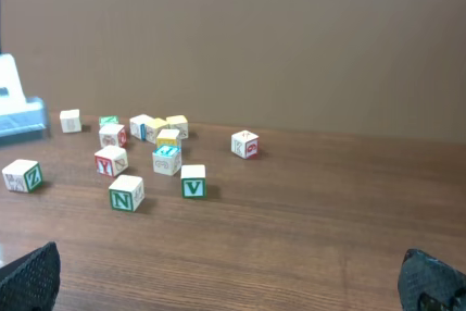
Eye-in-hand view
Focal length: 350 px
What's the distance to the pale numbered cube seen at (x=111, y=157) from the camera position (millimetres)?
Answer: ~475 mm
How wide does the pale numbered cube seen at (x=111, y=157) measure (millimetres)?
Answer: ~41 mm
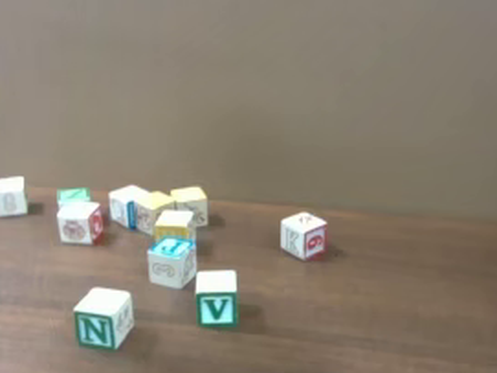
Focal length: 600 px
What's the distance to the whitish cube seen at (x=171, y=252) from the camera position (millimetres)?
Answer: ~483 mm
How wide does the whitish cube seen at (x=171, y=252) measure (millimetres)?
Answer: ~37 mm
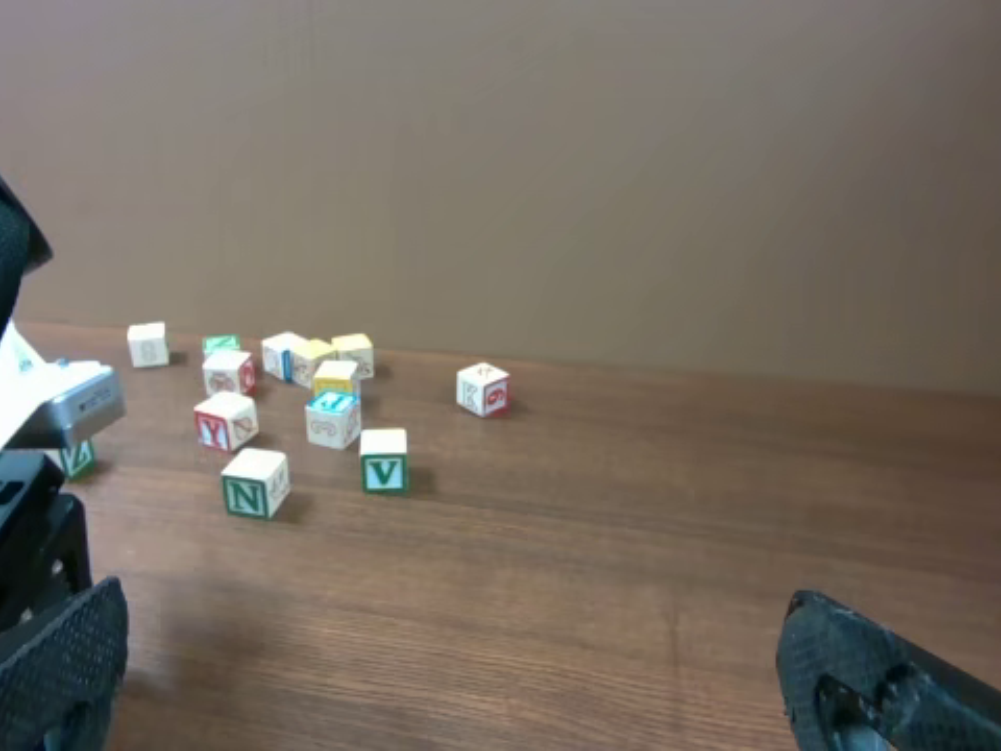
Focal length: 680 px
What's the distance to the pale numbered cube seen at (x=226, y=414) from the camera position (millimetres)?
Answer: ~475 mm
